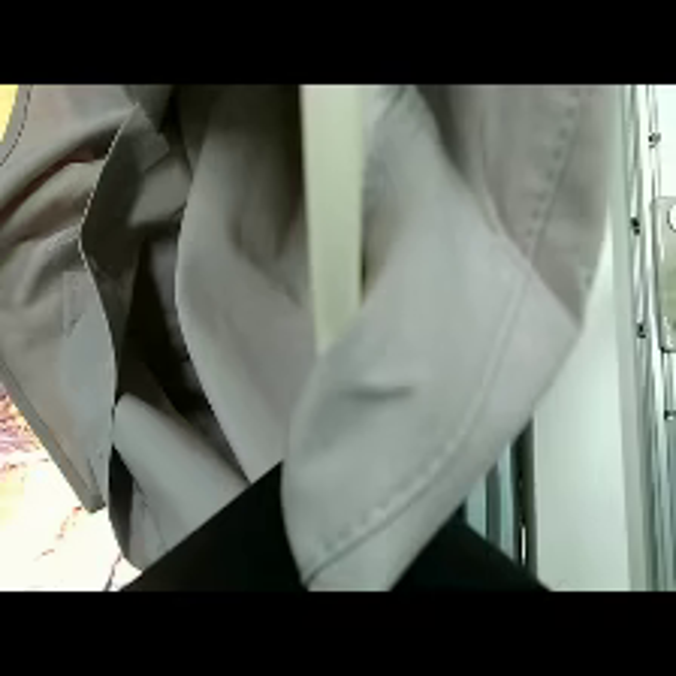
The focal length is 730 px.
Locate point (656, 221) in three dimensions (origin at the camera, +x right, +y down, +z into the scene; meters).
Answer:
(0.218, -0.082, 0.464)

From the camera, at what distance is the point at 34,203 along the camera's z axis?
0.378m

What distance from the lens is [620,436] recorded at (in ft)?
1.506

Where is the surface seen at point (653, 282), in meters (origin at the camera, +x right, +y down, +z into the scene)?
(0.216, -0.043, 0.462)

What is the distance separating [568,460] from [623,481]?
3.9 centimetres

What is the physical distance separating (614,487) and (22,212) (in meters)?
0.383

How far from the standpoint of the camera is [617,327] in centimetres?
46.4

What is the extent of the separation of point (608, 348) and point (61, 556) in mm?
350

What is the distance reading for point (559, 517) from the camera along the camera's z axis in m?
0.448

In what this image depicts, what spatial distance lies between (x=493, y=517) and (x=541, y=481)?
0.039 metres

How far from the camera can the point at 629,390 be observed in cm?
46.1

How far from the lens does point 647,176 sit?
47.2 cm

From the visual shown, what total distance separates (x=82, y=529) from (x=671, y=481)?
35.7 centimetres

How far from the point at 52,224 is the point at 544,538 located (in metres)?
0.339

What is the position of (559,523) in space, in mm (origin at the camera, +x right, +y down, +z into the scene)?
(151, 108, 448)

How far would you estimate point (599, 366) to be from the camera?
46.1cm

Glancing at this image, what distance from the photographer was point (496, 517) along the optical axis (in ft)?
1.444

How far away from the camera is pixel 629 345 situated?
0.463 m
